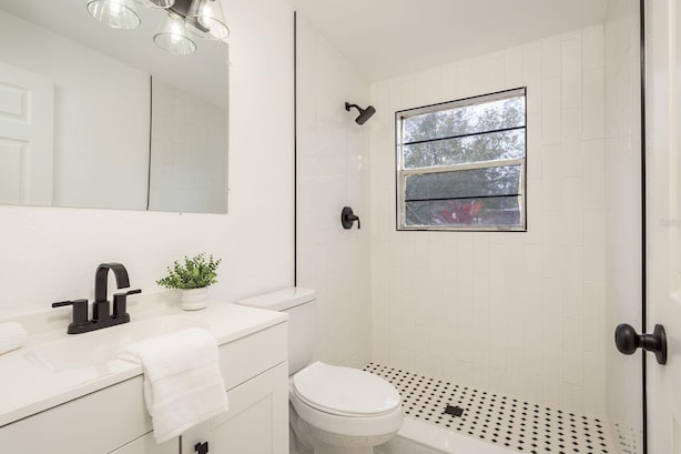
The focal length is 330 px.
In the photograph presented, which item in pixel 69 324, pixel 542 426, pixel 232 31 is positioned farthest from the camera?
pixel 542 426

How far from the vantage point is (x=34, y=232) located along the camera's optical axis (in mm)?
945

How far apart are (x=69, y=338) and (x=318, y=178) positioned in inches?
56.8

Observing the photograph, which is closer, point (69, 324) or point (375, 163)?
point (69, 324)

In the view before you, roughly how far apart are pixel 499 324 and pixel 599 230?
85 centimetres

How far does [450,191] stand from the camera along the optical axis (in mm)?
2462

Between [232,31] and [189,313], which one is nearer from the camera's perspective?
[189,313]

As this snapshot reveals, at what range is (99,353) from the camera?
89cm

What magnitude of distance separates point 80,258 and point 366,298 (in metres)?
1.97

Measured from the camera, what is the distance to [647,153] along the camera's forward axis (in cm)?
104

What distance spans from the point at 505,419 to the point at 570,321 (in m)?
0.72

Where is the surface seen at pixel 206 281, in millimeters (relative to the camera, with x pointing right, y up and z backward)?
(-500, -203, -1234)

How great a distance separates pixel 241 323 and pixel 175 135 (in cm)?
79

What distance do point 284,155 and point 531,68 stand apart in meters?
1.72

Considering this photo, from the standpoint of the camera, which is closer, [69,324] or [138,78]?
[69,324]

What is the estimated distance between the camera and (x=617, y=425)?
1.64 meters

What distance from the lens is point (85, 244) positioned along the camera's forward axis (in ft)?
3.42

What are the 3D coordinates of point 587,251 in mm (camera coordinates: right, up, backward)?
(1505, -148, -1961)

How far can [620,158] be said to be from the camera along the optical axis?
1532 millimetres

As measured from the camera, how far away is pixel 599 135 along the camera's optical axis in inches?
75.2

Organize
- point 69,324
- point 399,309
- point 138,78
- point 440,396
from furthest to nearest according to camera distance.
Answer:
point 399,309
point 440,396
point 138,78
point 69,324

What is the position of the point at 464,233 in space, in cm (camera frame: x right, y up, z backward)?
(89, -5, -233)

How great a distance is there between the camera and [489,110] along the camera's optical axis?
232 cm
